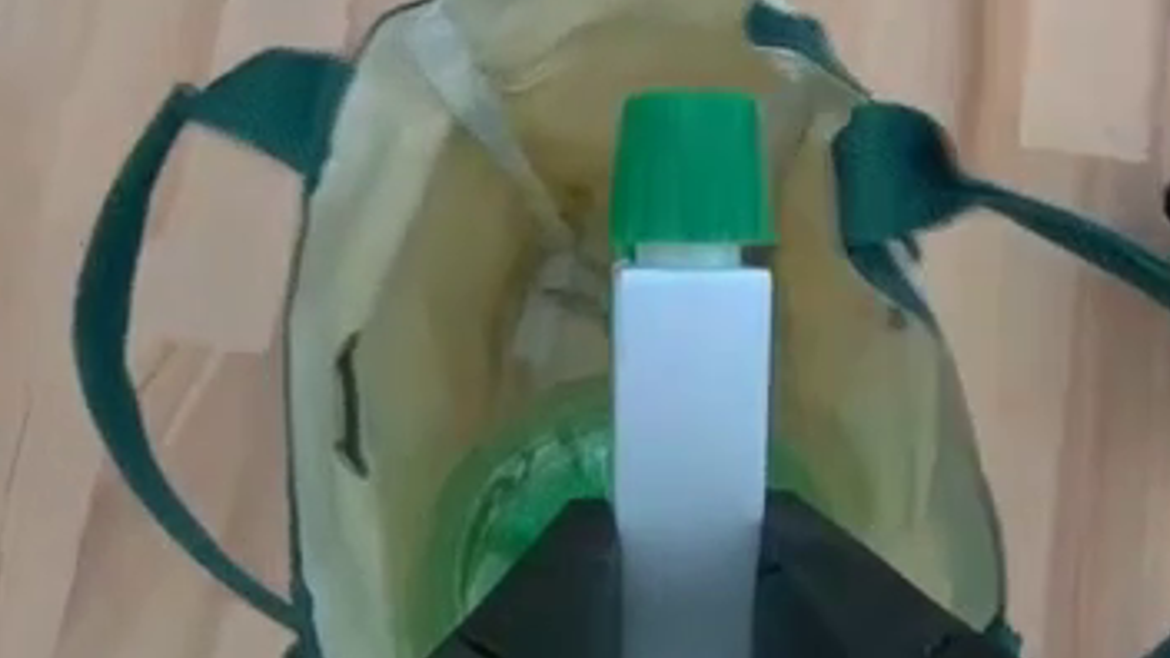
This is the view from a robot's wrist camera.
- the green cap at (689, 171) width across: 1.3cm.
- the green cap at (689, 171) camera range: 9.6cm.
